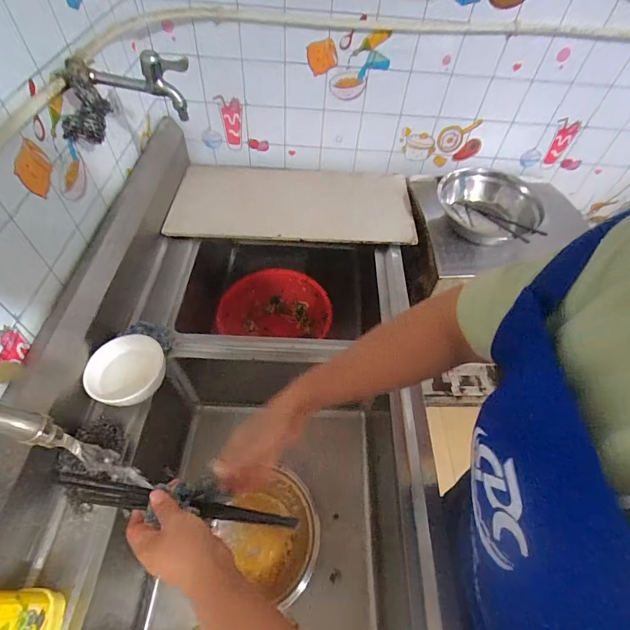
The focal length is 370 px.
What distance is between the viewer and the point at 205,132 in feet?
3.19

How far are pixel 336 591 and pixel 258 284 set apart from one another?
69.2cm

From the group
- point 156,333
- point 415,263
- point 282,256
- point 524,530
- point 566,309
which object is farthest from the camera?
point 282,256

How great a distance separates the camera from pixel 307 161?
3.404 ft

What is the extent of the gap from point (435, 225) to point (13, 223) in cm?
79.2

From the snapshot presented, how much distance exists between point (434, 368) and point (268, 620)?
285 millimetres

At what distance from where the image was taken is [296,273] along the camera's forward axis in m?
1.00

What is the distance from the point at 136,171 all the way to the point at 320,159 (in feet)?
1.58

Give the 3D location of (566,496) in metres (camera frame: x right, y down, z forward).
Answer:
(0.156, 0.112, 0.227)

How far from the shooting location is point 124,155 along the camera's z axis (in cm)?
75.6

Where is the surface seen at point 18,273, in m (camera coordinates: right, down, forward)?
(-0.408, -0.057, 0.505)

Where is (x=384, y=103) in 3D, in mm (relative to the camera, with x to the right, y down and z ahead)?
(173, -523, 906)

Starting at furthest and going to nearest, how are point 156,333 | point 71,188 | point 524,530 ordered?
point 156,333
point 71,188
point 524,530

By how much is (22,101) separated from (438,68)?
790 mm

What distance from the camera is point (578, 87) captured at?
2.758 feet

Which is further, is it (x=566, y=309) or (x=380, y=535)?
(x=380, y=535)

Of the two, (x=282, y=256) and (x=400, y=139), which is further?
(x=282, y=256)

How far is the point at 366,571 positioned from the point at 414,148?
0.99 metres

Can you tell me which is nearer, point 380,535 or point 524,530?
point 524,530

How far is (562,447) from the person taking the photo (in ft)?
0.79

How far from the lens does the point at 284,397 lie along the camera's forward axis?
433 mm

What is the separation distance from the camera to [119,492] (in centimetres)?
38.4

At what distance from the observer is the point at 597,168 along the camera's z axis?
101.9cm
